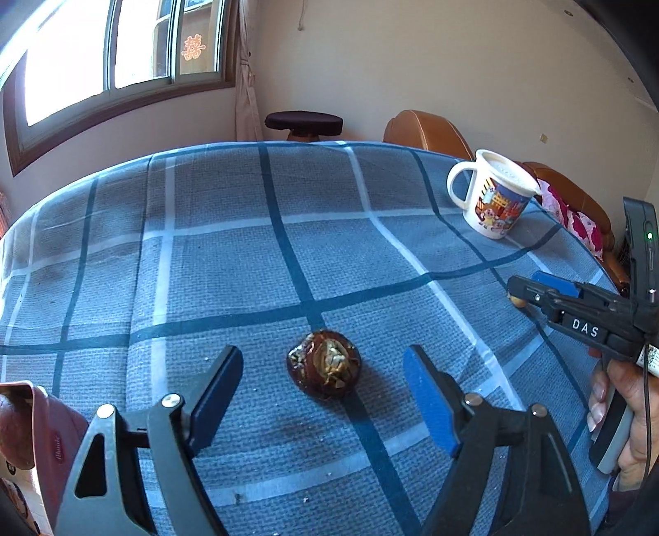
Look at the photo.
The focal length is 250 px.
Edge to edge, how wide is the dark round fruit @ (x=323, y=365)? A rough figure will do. 4 cm
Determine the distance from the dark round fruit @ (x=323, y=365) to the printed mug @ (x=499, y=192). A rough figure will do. 28 cm
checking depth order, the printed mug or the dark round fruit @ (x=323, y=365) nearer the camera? The dark round fruit
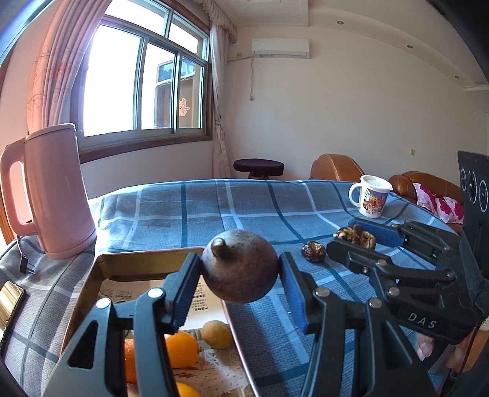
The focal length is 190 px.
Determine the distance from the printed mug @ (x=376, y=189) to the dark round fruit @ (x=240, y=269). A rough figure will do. 46 cm
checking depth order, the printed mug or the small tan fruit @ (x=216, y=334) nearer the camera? The small tan fruit
